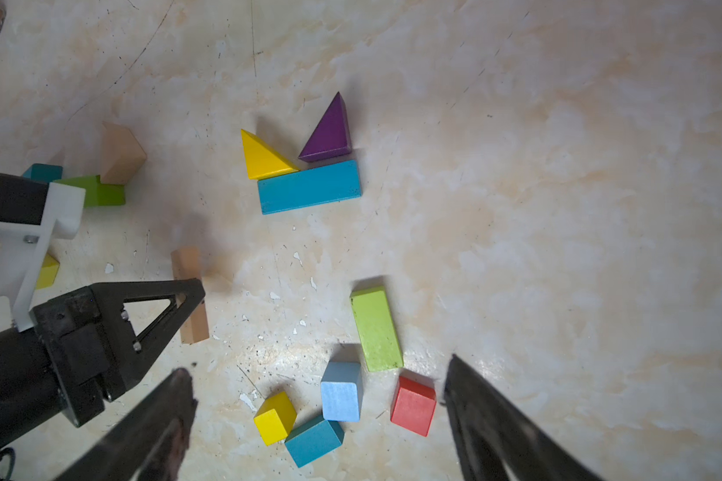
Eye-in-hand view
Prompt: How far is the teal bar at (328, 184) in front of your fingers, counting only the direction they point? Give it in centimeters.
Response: 17.3cm.

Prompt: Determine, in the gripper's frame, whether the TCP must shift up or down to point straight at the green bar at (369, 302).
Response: Down.

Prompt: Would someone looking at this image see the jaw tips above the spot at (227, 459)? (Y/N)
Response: Y.

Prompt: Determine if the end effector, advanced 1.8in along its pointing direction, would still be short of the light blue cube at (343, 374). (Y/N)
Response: Y.

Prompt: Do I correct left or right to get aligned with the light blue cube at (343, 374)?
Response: Right.

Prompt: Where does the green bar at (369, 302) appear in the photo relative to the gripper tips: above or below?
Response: Above.

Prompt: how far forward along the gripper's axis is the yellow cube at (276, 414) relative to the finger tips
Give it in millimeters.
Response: 96mm.

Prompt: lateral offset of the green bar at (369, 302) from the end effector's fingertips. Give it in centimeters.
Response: Right: 3.8cm.

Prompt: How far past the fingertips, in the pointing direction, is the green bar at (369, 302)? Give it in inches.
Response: 5.0in.

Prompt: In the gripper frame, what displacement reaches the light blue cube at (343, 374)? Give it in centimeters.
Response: Right: 1.7cm, down: 13.4cm, forward: 10.4cm.

